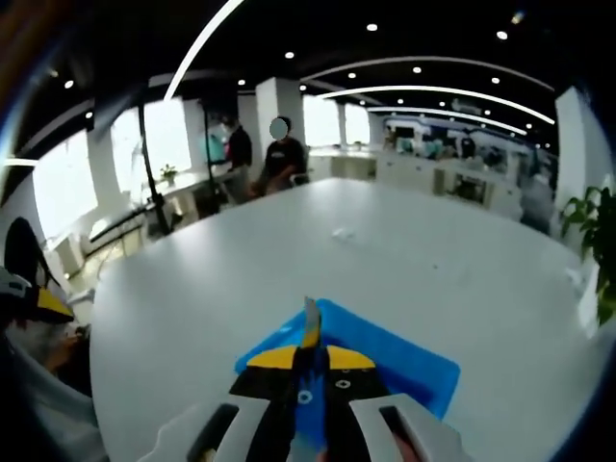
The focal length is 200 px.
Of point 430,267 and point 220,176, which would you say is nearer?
point 430,267

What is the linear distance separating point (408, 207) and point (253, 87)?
166.19 inches

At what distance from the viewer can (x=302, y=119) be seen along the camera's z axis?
3.28m

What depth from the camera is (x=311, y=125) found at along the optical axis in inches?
162.51

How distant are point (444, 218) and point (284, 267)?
1.647ft

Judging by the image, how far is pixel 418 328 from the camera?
0.725 ft

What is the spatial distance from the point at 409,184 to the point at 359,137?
3.67m

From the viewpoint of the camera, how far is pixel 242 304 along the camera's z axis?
28.4cm

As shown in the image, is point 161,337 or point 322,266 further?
point 322,266

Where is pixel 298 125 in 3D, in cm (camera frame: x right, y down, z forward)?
(-21.8, -217.6, 327.0)

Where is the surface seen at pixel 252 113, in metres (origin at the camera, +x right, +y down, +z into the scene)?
(-1.177, -2.651, 3.364)

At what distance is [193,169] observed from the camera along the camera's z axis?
3.33 m

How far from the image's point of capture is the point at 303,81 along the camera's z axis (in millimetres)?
3025

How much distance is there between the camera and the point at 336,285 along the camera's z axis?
0.31 m

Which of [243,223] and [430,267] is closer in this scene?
[430,267]

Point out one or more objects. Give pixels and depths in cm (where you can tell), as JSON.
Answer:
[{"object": "tweezers", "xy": [310, 322]}, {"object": "blue container", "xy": [415, 366], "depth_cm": 14.9}]

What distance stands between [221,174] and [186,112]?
256.9 cm

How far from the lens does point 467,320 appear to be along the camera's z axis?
0.21 metres
